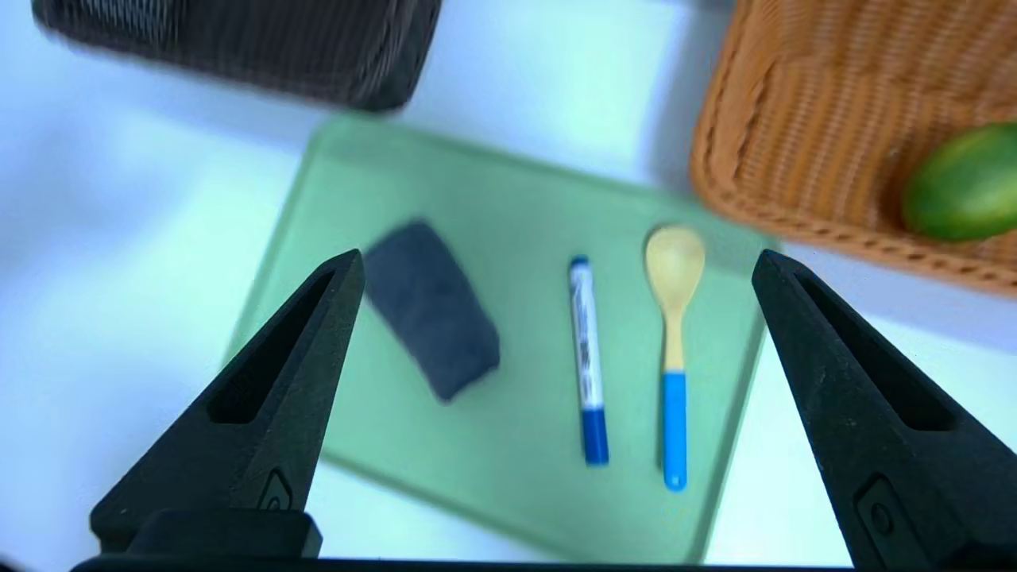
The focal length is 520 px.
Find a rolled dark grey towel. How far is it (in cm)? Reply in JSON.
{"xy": [433, 305], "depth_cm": 35.2}
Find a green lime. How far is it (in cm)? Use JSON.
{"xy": [963, 193], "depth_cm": 31.0}
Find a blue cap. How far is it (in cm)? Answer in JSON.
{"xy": [596, 438], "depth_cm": 35.2}
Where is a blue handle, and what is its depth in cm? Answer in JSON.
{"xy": [675, 424], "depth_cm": 34.4}
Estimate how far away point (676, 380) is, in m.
0.35
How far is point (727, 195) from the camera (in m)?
0.30
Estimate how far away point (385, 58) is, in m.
0.33
